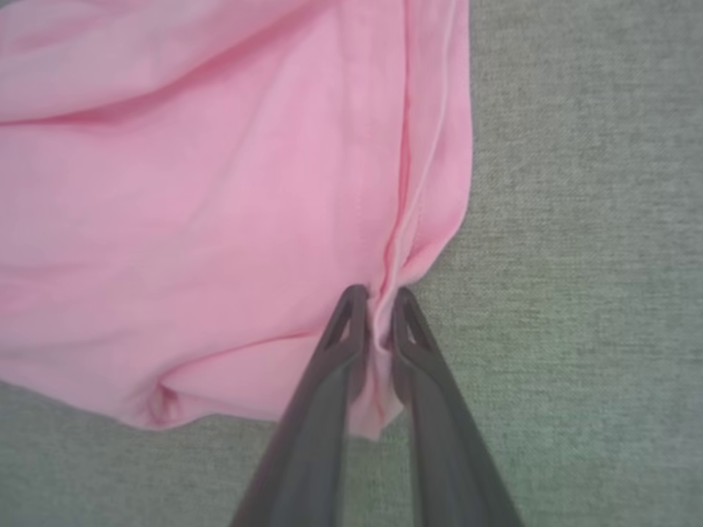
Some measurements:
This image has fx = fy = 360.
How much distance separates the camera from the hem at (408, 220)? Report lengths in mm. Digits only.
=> 100
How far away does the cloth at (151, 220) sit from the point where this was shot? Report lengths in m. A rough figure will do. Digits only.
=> 0.12
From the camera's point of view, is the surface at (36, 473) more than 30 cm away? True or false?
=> False.
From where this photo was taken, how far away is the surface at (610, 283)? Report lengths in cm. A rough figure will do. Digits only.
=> 9
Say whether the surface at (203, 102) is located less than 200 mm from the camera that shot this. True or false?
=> True.
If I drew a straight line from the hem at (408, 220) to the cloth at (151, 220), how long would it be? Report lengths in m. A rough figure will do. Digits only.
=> 0.08
